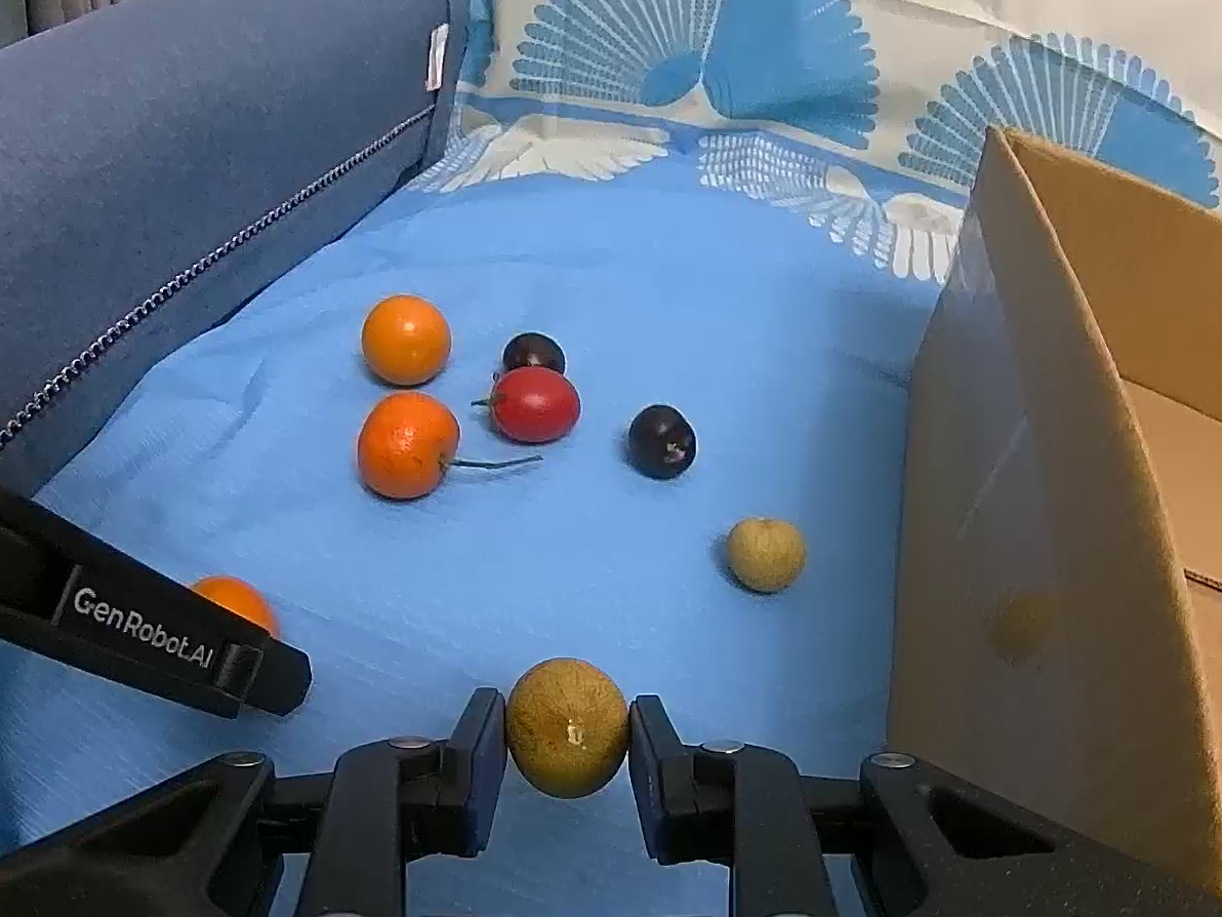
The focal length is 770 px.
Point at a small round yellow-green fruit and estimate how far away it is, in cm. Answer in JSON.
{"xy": [567, 727], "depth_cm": 13.5}
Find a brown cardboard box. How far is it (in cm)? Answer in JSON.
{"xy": [1048, 500], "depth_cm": 14.7}
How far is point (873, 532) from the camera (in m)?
0.283
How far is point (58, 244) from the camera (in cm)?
25.3
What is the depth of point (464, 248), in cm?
40.4
